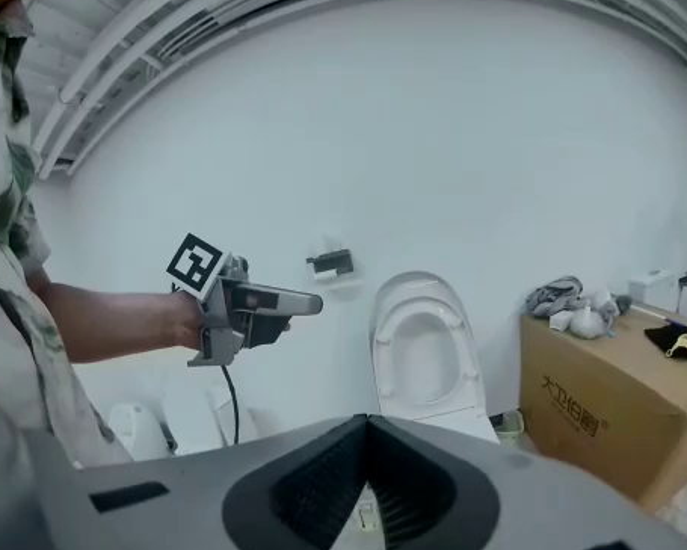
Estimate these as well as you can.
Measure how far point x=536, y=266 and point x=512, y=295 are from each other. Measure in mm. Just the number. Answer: 185
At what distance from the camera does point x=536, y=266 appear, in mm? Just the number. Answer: 857
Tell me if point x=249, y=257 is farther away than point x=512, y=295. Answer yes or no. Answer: Yes
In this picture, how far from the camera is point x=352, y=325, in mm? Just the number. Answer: 1036
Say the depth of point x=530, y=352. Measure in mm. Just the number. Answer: 809
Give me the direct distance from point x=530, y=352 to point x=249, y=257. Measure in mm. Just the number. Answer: 1414
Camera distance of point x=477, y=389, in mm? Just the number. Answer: 670
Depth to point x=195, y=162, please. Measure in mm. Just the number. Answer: 1106
